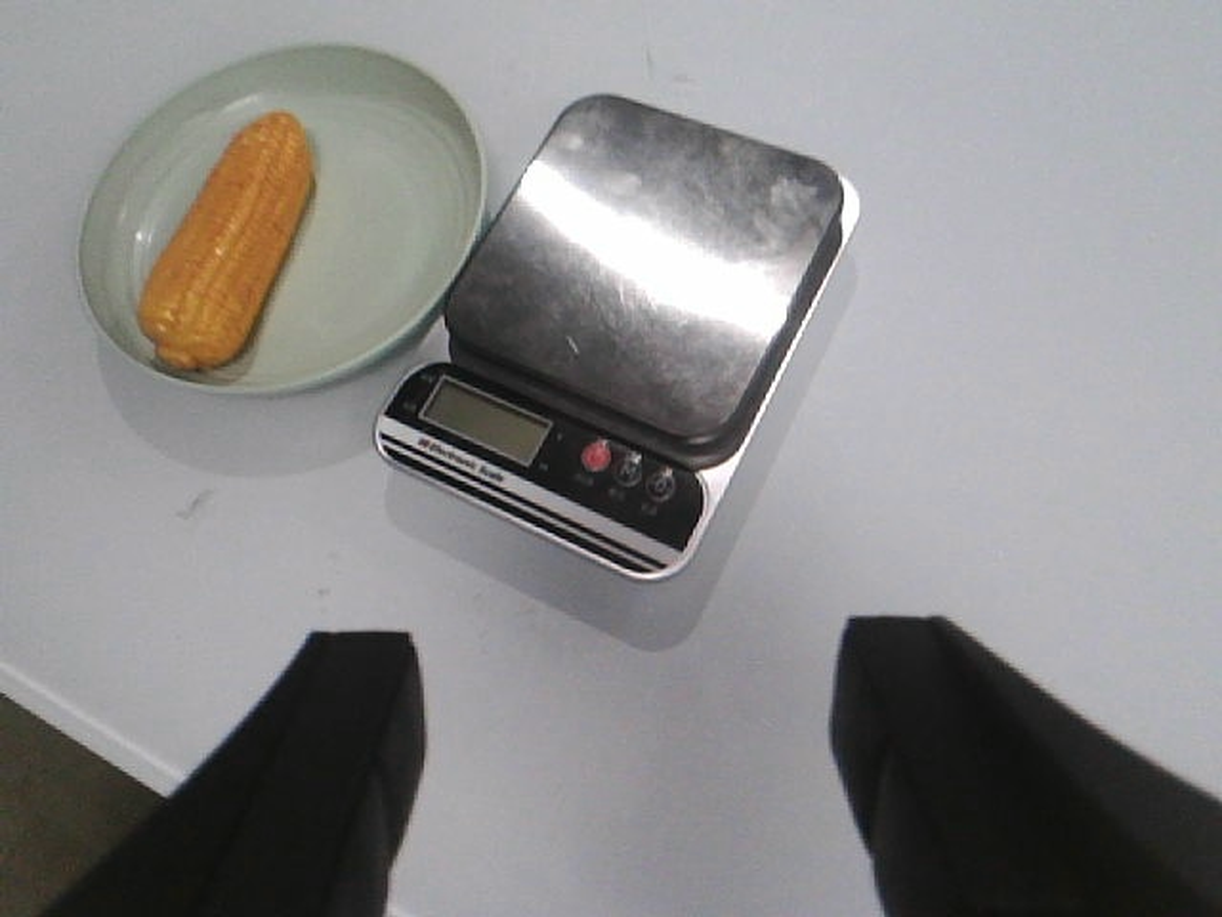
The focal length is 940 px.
The physical length of the corn comes to roughly 135 mm.
